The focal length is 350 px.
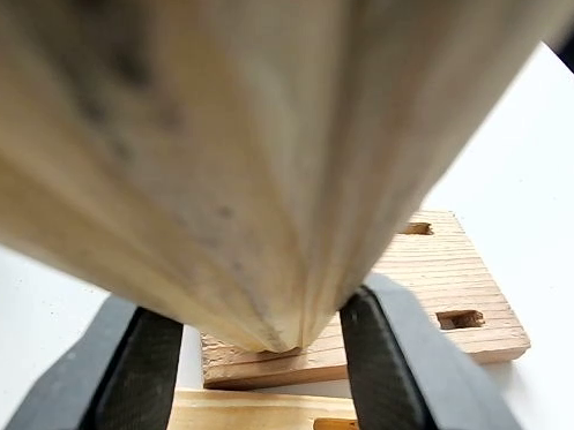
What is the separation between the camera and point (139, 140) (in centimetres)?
4.0

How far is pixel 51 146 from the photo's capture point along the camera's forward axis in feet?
0.129

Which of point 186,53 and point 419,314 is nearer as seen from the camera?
point 186,53

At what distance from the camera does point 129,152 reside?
0.041 meters

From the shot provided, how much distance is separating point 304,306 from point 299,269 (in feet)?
0.051

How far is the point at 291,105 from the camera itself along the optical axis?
40 mm

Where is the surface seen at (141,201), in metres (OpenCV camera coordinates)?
(-0.019, -0.002, 0.045)

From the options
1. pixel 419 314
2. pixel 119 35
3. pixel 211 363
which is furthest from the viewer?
pixel 211 363

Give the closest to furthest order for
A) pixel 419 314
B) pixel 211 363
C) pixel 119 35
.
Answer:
pixel 119 35 < pixel 419 314 < pixel 211 363

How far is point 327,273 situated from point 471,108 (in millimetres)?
34

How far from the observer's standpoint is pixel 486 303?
0.166 m

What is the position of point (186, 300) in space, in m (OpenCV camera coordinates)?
(-0.019, 0.016, 0.064)

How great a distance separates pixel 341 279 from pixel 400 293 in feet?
0.048

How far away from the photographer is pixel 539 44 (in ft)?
0.137

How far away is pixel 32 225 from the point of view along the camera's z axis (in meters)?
0.045

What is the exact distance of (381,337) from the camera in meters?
0.064

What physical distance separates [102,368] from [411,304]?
5.9 cm

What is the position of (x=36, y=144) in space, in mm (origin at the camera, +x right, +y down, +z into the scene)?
(-27, -8, 39)

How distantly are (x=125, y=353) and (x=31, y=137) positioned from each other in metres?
0.039

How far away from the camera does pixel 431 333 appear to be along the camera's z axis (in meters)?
0.063

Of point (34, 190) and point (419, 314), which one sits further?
point (419, 314)
